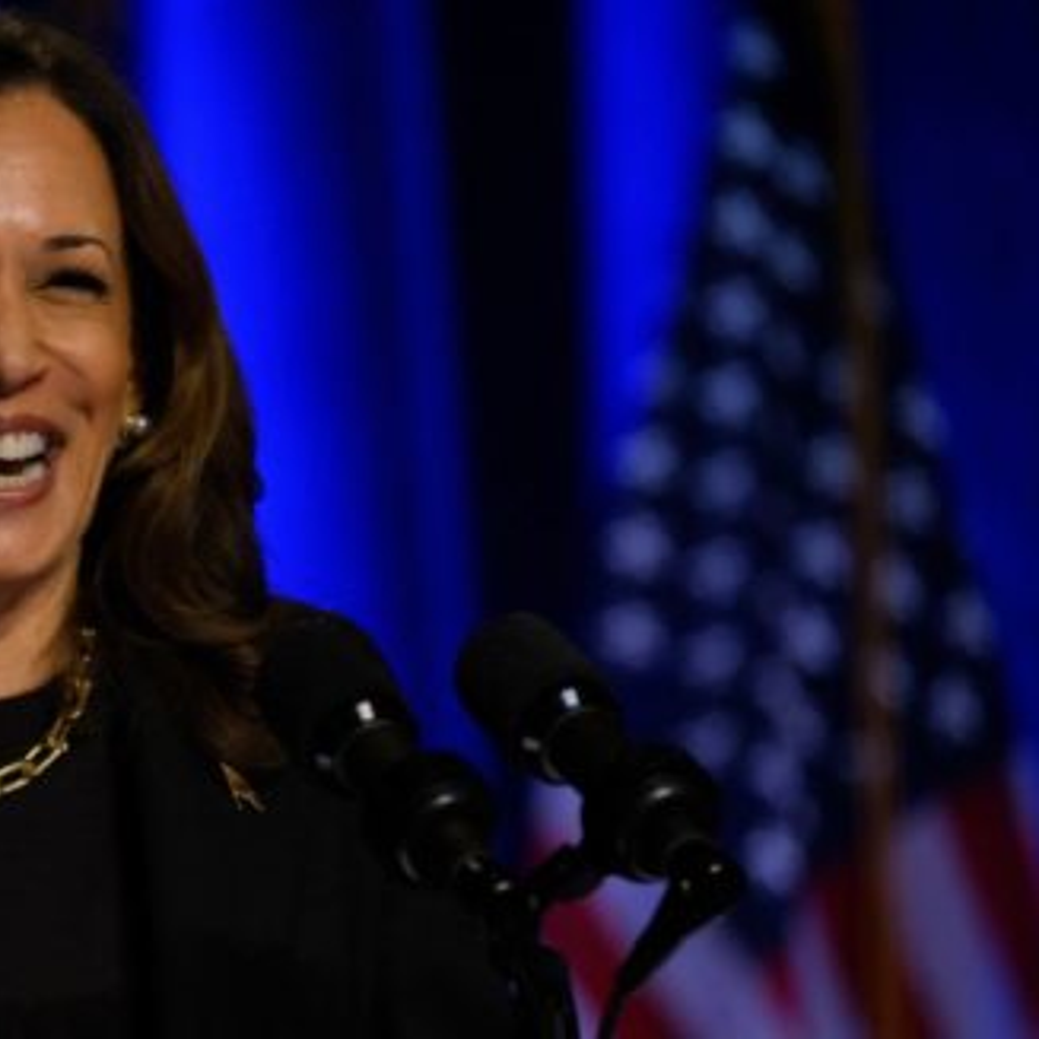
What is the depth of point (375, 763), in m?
5.007
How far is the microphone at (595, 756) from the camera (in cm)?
499.6
